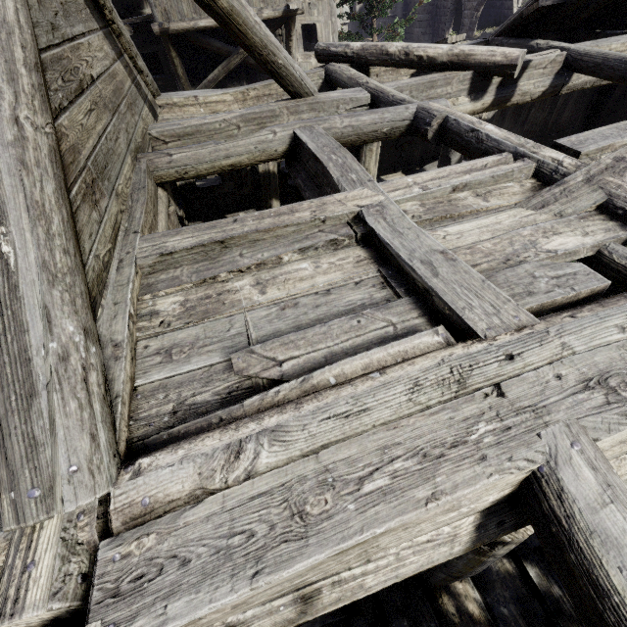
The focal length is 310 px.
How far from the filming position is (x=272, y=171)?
6.45 metres

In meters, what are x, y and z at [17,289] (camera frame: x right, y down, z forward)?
(-1.34, -0.11, 1.42)

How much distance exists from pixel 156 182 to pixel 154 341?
3189 millimetres

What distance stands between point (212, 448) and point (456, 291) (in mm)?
1793

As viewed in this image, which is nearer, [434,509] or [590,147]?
[434,509]

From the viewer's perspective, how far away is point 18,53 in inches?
68.1

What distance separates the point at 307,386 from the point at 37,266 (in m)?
1.48

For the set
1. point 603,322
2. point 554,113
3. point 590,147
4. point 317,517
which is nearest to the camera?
point 317,517

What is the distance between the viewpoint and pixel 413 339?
194 cm

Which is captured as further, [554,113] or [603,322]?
[554,113]

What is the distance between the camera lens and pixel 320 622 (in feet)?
10.4

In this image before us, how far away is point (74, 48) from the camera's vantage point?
10.6ft

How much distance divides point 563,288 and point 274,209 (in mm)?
2540

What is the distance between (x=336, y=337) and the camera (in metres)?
2.14

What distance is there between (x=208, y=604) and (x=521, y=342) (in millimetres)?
1915

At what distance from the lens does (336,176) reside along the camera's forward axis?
3613 mm

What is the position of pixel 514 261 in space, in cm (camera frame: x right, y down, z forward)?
(164, -43, 255)

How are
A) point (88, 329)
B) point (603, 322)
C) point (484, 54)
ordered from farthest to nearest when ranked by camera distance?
point (484, 54) → point (603, 322) → point (88, 329)

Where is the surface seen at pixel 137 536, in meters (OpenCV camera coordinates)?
(-0.76, 0.96, 1.35)

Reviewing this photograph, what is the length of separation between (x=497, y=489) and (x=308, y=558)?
0.90 m

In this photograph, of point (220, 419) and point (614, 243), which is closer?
point (220, 419)

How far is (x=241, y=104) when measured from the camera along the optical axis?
760 centimetres

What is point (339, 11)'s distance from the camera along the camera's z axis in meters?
24.5
